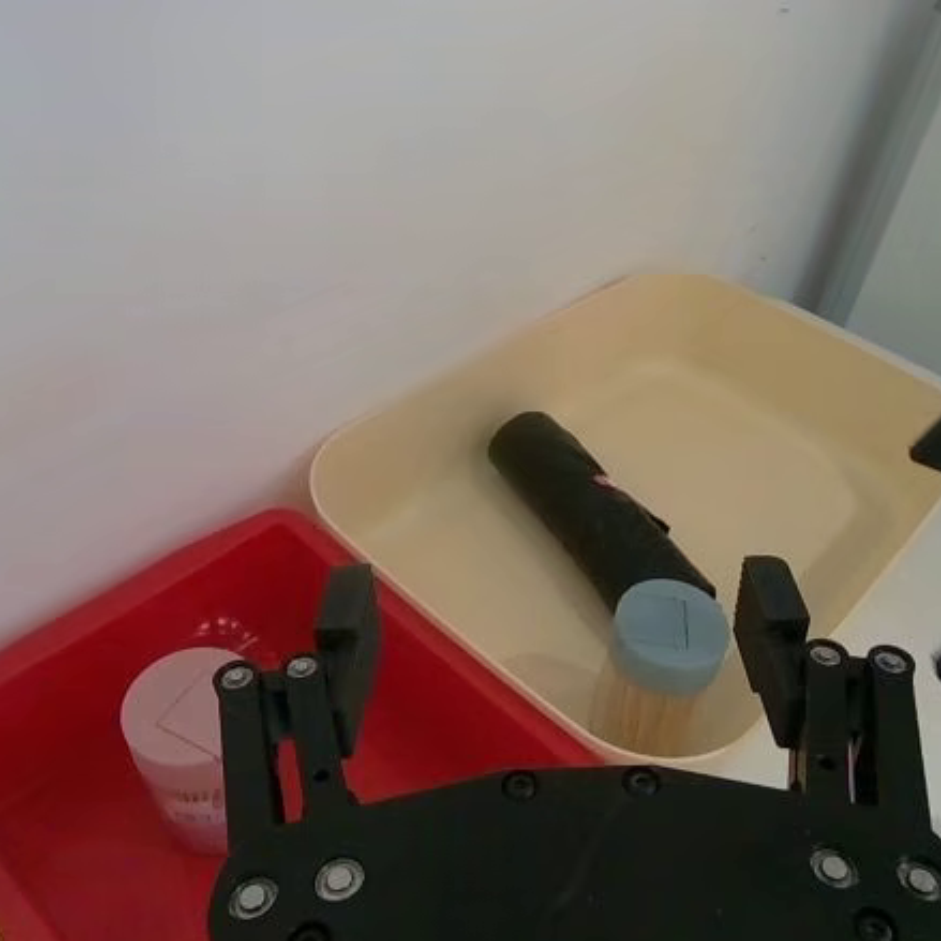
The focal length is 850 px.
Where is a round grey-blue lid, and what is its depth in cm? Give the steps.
Position in the image: (671, 633)
Edges: (670, 581), (670, 693)
Size in the image = 693 - 581 = 112 px
Physical size ~ 5.2 cm
Distance from the camera = focal length * physical size / size in the image = 850 * 5.2 / 112 = 39.5 cm
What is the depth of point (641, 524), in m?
0.47
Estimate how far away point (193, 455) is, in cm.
36.8
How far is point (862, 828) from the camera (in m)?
0.11
